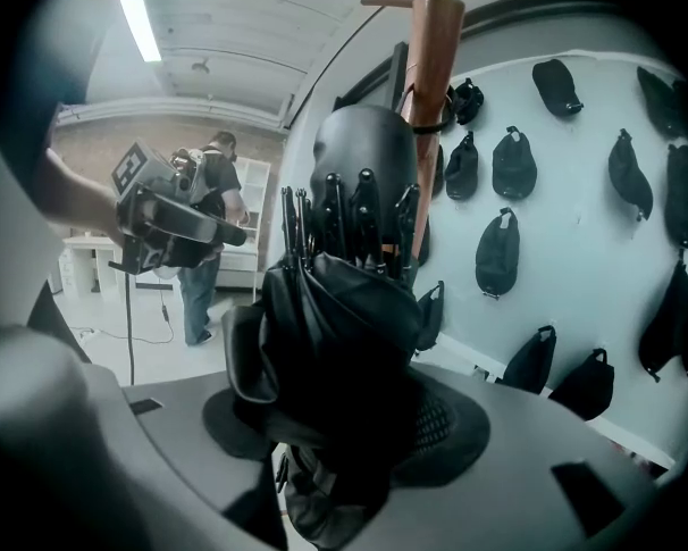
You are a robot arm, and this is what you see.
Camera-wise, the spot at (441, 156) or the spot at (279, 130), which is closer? spot at (441, 156)
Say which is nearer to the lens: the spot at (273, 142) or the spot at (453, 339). spot at (453, 339)
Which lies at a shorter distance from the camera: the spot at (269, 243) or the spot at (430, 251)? spot at (430, 251)
